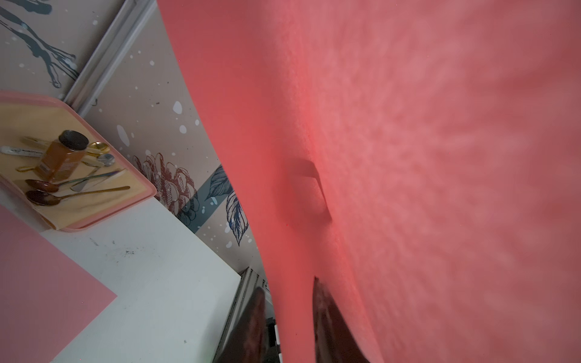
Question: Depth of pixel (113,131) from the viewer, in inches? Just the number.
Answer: 25.6

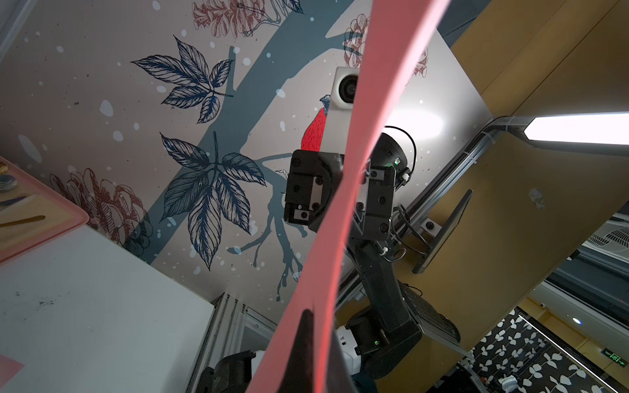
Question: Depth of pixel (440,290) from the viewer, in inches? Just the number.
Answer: 34.3

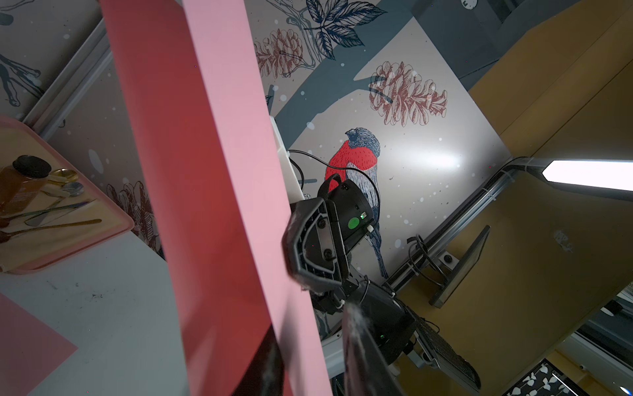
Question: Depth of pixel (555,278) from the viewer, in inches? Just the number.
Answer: 32.3

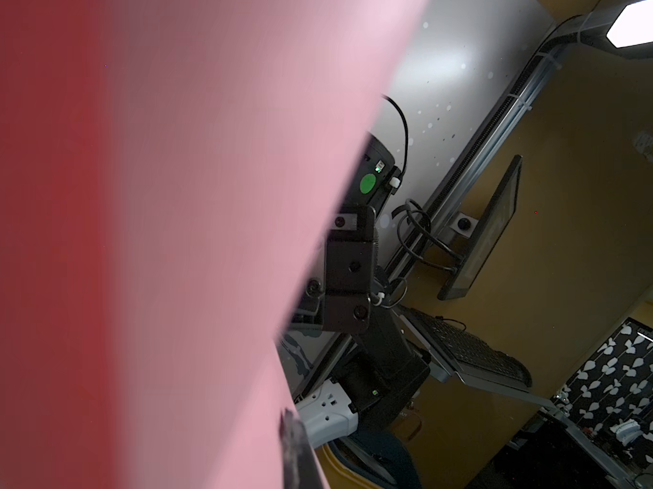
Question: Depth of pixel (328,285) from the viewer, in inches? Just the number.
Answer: 7.7

